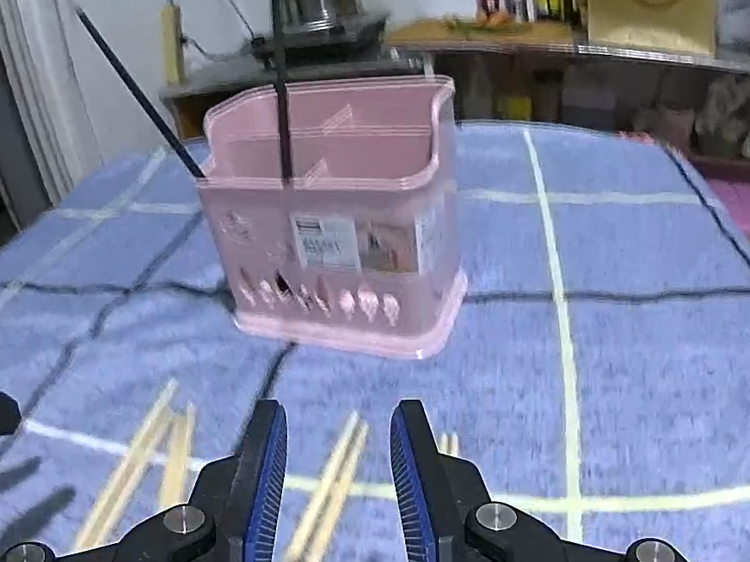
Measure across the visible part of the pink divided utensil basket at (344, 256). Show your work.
Real span: about 17.5 cm
Edge pixels: (322, 82), (340, 348)
Span in pixels = sqrt((340 - 322)^2 + (348 - 82)^2) = 267 px
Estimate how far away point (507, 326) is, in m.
0.309
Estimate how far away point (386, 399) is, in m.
0.280
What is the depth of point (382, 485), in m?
0.235
